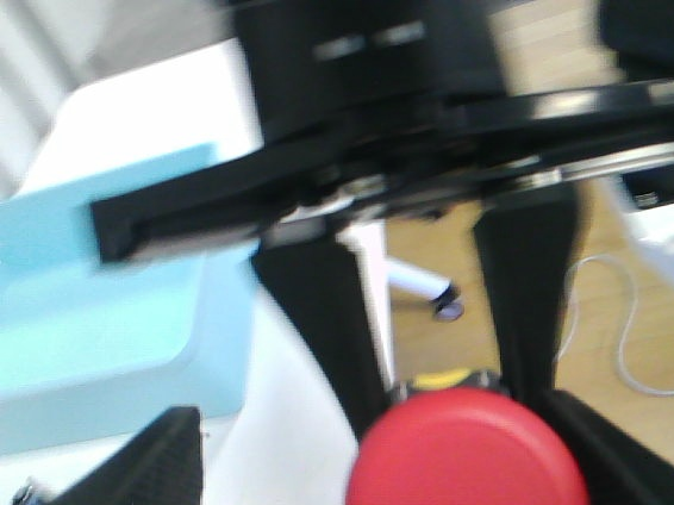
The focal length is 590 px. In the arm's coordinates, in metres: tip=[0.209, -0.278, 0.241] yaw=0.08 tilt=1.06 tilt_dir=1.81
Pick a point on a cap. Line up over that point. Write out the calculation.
Cap: pixel (467, 482)
Spot straight below the gripper: below the picture
Offset right in the picture ≈ 0.018 m
Offset up in the picture ≈ -0.017 m, after correcting for the viewing angle (in raw pixels, the point is above the landing spot)
Picture right, in the arm's axes = (cos(yaw), sin(yaw)) = (cos(0.08), sin(0.08)) = (0.997, 0.080)
Picture up, in the arm's axes = (-sin(yaw), cos(yaw)) = (-0.080, 0.997)
Move = offset right * picture right + offset up * picture up = 0.018 * (0.997, 0.080) + (-0.017) * (-0.080, 0.997) = (0.019, -0.016) m
Goal = tip + move = (0.209, -0.278) + (0.019, -0.016) = (0.228, -0.294) m
Length of the move = sqrt(0.019^2 + (-0.016)^2) = 0.025 m
Lined up to begin with (within 0.02 m)? 0.025 >= 0.02, so no
